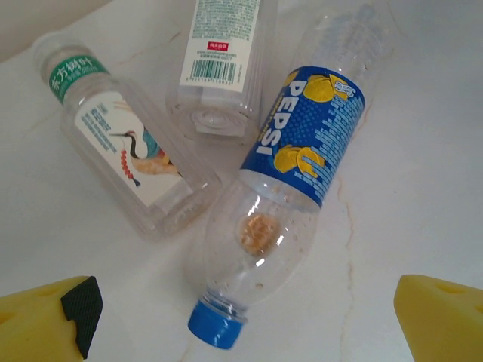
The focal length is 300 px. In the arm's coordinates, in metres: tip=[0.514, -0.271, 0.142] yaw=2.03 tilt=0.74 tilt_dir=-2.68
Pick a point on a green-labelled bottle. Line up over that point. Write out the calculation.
Green-labelled bottle: at (121, 144)
Where the gripper would land: (246, 281)
Offset right in the picture ≈ -0.071 m
Offset up in the picture ≈ 0.075 m
Picture right, in the arm's axes = (cos(yaw), sin(yaw)) = (cos(2.03), sin(2.03)) = (-0.443, 0.896)
Picture up, in the arm's axes = (-sin(yaw), cos(yaw)) = (-0.896, -0.443)
Move = offset right × picture right + offset up × picture up = -0.071 × (-0.443, 0.896) + 0.075 × (-0.896, -0.443) = (-0.036, -0.097) m
New position = tip + move = (0.514, -0.271) + (-0.036, -0.097) = (0.478, -0.368) m
Distance to move = √((-0.036)² + (-0.097)²) = 0.103 m
Lined up already (within 0.02 m)? 0.103 ≥ 0.02, so no
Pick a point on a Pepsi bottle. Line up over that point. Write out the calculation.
Pepsi bottle: at (302, 151)
Where the gripper would land: (246, 281)
Offset right in the picture ≈ 0.032 m
Offset up in the picture ≈ 0.069 m
Picture right, in the arm's axes = (cos(yaw), sin(yaw)) = (cos(2.03), sin(2.03)) = (-0.443, 0.896)
Picture up, in the arm's axes = (-sin(yaw), cos(yaw)) = (-0.896, -0.443)
Move = offset right × picture right + offset up × picture up = 0.032 × (-0.443, 0.896) + 0.069 × (-0.896, -0.443) = (-0.076, -0.002) m
New position = tip + move = (0.514, -0.271) + (-0.076, -0.002) = (0.438, -0.273) m
Distance to move = √((-0.076)² + (-0.002)²) = 0.076 m
Lined up already (within 0.02 m)? 0.076 ≥ 0.02, so no
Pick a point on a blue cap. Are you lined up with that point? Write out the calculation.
Blue cap: at (216, 325)
Where the gripper would land: (246, 281)
Offset right in the picture ≈ -0.016 m
Offset up in the picture ≈ -0.023 m
Picture right, in the arm's axes = (cos(yaw), sin(yaw)) = (cos(2.03), sin(2.03)) = (-0.443, 0.896)
Picture up, in the arm's axes = (-sin(yaw), cos(yaw)) = (-0.896, -0.443)
Move = offset right × picture right + offset up × picture up = -0.016 × (-0.443, 0.896) + (-0.023) × (-0.896, -0.443) = (0.028, -0.004) m
New position = tip + move = (0.514, -0.271) + (0.028, -0.004) = (0.542, -0.275) m
Distance to move = √(0.028² + (-0.004)²) = 0.028 m
Lined up (within 0.02 m)? 0.028 ≥ 0.02, so no
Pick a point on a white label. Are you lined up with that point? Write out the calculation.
White label: at (223, 61)
Where the gripper would land: (246, 281)
Offset right in the picture ≈ -0.012 m
Offset up in the picture ≈ 0.122 m
Picture right, in the arm's axes = (cos(yaw), sin(yaw)) = (cos(2.03), sin(2.03)) = (-0.443, 0.896)
Picture up, in the arm's axes = (-sin(yaw), cos(yaw)) = (-0.896, -0.443)
Move = offset right × picture right + offset up × picture up = -0.012 × (-0.443, 0.896) + 0.122 × (-0.896, -0.443) = (-0.104, -0.065) m
New position = tip + move = (0.514, -0.271) + (-0.104, -0.065) = (0.410, -0.336) m
Distance to move = √((-0.104)² + (-0.065)²) = 0.123 m
Lined up (within 0.02 m)? 0.123 ≥ 0.02, so no
